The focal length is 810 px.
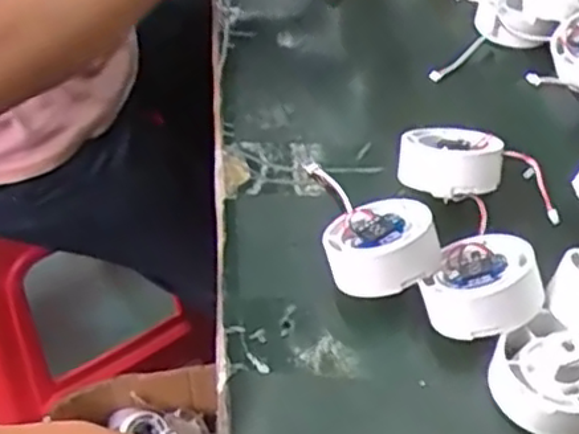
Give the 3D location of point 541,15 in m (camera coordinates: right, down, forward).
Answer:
(0.173, -0.139, 0.563)

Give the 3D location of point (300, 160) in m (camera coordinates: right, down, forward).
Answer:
(0.006, -0.035, 0.498)

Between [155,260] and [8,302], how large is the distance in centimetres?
22.7

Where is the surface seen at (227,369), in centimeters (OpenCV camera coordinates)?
(-2.9, 7.2, 38.1)

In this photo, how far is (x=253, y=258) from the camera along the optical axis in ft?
1.417

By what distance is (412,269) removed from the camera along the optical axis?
386 millimetres

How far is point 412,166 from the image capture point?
451 millimetres

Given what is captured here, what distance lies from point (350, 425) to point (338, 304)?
0.066 metres

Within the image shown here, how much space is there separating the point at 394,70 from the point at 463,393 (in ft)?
0.812

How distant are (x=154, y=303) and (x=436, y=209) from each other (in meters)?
1.005

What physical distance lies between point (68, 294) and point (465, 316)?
1.129 meters

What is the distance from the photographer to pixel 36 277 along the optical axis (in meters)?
1.374

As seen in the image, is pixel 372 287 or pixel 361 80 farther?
pixel 361 80

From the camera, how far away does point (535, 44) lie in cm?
55.7

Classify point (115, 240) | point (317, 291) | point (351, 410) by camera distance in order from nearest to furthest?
point (351, 410), point (317, 291), point (115, 240)

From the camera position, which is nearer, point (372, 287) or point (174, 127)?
point (372, 287)

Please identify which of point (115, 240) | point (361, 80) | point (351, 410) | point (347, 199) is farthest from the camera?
point (115, 240)

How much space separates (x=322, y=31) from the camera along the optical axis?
597 mm

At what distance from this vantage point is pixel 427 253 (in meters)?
0.392

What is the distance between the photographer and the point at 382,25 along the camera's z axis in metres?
0.591

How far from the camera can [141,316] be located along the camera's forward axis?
141.9 cm

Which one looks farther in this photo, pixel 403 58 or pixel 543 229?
pixel 403 58

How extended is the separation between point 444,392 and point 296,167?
0.170 m
